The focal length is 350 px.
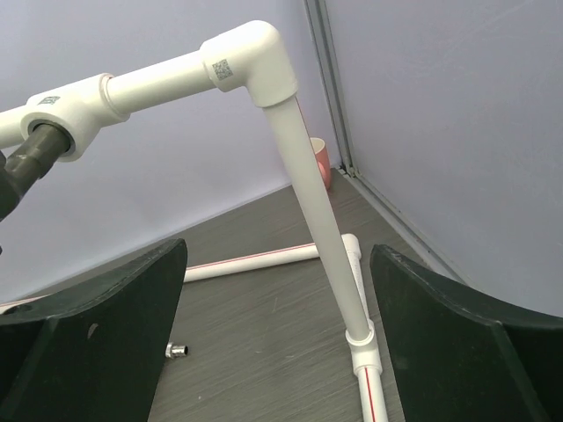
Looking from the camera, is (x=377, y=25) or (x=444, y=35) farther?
(x=377, y=25)

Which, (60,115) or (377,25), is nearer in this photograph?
(60,115)

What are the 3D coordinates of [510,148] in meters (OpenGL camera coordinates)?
(0.231, 0.063, -0.345)

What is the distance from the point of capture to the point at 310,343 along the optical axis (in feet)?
1.544

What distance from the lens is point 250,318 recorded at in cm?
53.3

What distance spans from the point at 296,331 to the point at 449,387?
0.433 metres

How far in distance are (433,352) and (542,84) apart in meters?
0.300

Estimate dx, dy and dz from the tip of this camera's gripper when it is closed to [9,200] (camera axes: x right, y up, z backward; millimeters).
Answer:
(-137, 23, -25)

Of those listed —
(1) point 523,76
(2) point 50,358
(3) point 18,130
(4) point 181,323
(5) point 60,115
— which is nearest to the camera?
(2) point 50,358

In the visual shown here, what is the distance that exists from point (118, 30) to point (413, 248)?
0.627 m

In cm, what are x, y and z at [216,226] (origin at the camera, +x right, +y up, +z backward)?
(-14.6, -3.5, -76.2)

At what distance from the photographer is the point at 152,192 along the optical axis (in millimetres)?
767

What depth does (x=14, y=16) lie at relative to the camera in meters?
0.553

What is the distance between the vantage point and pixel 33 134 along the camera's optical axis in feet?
0.673

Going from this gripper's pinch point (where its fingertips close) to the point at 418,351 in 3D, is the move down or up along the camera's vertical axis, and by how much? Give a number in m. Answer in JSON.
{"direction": "down", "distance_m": 0.023}

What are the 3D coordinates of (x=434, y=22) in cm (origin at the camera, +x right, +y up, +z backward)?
(16.8, 20.9, -37.9)

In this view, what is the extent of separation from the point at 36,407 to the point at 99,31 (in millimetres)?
687

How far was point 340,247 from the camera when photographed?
31.7 cm

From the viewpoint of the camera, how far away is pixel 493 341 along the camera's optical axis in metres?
0.063

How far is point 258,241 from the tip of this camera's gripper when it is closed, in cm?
53.2

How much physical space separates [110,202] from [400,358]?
76.7 centimetres

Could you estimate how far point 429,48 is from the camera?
1.325 ft

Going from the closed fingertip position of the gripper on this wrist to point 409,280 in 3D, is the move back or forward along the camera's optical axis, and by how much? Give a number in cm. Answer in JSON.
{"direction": "back", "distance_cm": 4.4}

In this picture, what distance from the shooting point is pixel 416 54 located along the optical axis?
433 millimetres

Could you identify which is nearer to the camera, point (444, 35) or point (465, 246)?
point (444, 35)

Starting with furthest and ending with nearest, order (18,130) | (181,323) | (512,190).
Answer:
(181,323), (512,190), (18,130)

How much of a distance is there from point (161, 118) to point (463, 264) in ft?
1.996
